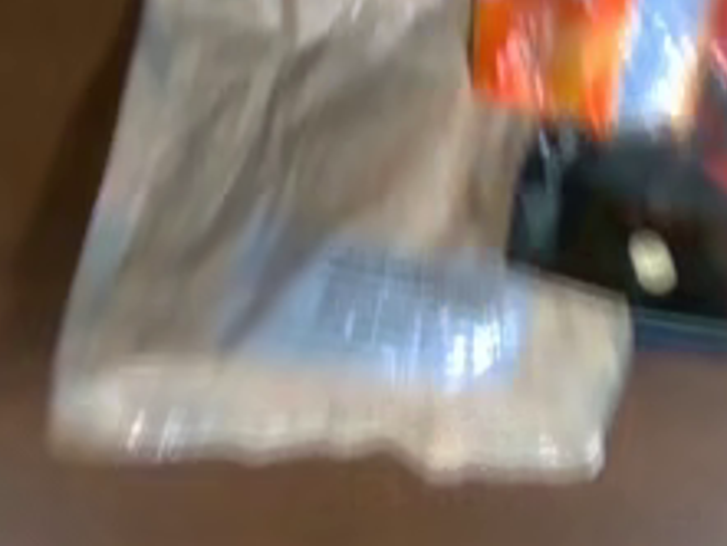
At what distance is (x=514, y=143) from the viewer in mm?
259

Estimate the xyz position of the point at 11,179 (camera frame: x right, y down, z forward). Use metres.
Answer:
(-0.096, -0.025, 0.292)

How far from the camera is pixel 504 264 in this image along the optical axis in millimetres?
258

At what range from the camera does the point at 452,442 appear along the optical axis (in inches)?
11.18

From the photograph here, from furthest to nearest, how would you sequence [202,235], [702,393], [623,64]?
1. [702,393]
2. [202,235]
3. [623,64]

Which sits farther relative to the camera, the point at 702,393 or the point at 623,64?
the point at 702,393

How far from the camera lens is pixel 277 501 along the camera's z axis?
307mm

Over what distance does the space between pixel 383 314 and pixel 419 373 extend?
0.018 m

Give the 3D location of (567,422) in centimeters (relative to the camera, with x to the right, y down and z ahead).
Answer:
(5.4, 4.0, 28.3)

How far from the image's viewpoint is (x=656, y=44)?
0.724 feet

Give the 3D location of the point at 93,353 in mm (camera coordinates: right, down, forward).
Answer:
(-69, 21, 270)

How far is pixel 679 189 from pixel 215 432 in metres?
0.132

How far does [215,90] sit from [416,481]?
0.402 feet

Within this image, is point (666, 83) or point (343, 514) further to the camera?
point (343, 514)

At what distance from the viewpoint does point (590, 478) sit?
0.998ft

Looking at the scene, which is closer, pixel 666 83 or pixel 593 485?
pixel 666 83

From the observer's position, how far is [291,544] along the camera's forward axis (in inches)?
12.16

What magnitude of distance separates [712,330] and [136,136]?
0.509ft

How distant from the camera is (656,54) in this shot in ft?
0.726

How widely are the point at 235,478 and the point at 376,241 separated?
0.093m

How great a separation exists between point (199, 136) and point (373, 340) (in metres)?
0.069

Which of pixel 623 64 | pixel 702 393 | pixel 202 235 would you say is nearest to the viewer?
pixel 623 64

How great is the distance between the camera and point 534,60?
0.775ft
